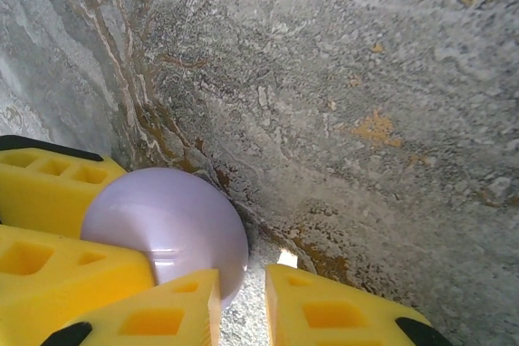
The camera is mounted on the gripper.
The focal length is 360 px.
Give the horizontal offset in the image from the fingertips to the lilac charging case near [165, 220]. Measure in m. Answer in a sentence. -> Compared with the fingertips, the lilac charging case near [165, 220] sits off to the side by 0.020 m to the left.
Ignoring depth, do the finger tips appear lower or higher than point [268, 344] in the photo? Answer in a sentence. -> The finger tips are higher in the photo.
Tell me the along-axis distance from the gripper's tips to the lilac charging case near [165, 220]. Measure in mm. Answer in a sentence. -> In the gripper's forward direction, the gap from the tips to the lilac charging case near [165, 220] measures 5 mm.
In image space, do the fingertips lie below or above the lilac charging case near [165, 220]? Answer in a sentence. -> In the photo, the fingertips are below the lilac charging case near [165, 220].
